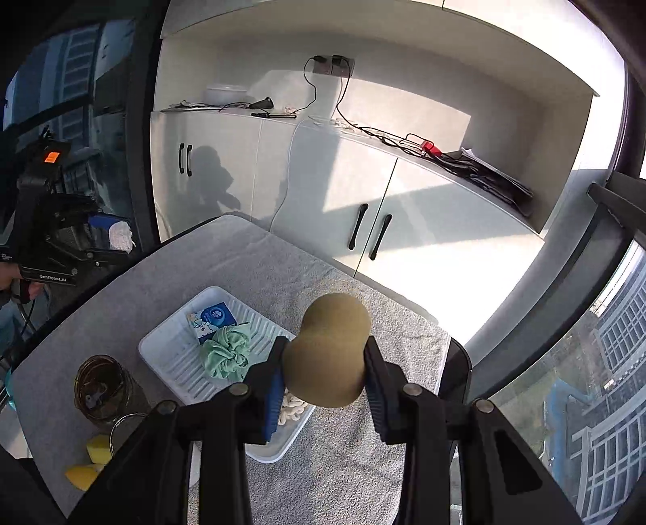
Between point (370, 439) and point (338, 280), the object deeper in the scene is point (338, 280).
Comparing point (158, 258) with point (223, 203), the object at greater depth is point (223, 203).
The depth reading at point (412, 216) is 52.4 centimetres.
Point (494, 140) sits 60.4 centimetres from the camera.
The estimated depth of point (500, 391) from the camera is 52.8 centimetres.
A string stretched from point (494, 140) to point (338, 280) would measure 74.1 centimetres.
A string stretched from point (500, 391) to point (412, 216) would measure 56.5 centimetres.
